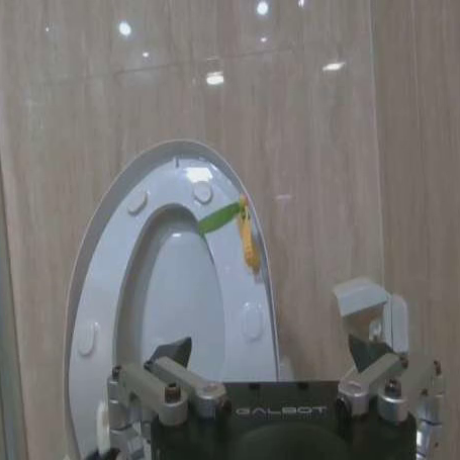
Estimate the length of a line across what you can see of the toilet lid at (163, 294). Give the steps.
Actual span ≈ 38.0 cm
Opposite edges: (68, 305), (269, 282)
Apparent span = √((269 − 68)² + (305 − 282)²) = 202 px
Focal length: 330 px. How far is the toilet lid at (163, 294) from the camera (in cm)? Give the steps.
Depth = focal length × actual span ÷ apparent span = 330 × 38.0 ÷ 202 = 62.1 cm
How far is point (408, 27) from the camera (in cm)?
65.7
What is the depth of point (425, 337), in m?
0.656
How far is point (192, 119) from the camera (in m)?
0.907
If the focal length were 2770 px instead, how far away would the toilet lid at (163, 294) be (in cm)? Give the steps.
Depth = focal length × actual span ÷ apparent span = 2770 × 38.0 ÷ 202 = 521.1 cm
